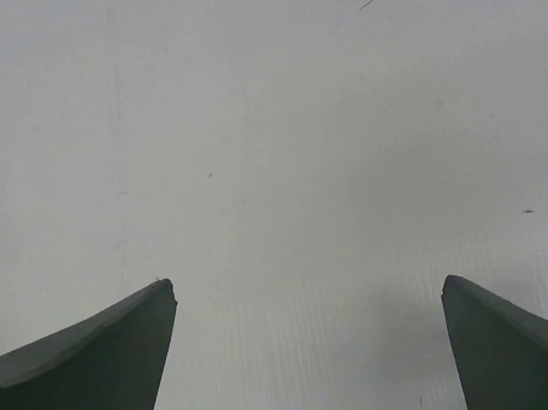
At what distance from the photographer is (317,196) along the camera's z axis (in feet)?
1.030

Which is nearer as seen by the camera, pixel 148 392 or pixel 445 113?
pixel 148 392

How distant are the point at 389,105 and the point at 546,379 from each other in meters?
0.252

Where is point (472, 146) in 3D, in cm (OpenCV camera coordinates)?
(12.0, -3.6, 27.6)

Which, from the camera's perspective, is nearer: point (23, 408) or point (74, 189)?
point (23, 408)

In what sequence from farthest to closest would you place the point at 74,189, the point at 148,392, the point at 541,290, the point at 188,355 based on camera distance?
the point at 74,189 → the point at 188,355 → the point at 541,290 → the point at 148,392

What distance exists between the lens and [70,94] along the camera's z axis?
45.6cm

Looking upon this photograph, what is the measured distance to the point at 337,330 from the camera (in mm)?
284

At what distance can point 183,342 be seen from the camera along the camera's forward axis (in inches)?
13.10

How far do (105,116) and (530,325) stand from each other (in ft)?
1.323

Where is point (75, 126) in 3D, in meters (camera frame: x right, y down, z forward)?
(-0.177, -0.070, 0.442)

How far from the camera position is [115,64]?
0.439m

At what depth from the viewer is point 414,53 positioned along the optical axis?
12.30 inches

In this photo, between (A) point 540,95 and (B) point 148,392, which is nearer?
(B) point 148,392

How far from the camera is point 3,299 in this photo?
0.431 metres

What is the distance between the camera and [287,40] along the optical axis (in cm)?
36.4

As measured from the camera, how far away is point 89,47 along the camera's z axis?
46.1cm

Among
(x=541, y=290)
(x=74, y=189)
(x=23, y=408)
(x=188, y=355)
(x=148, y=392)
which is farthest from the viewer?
(x=74, y=189)

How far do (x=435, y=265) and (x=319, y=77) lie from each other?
159 mm

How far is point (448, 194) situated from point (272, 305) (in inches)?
5.21

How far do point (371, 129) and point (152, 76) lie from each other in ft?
0.675

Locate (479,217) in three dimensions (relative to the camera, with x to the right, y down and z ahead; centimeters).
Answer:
(12.0, 0.7, 26.3)

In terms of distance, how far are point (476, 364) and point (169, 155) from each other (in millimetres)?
311
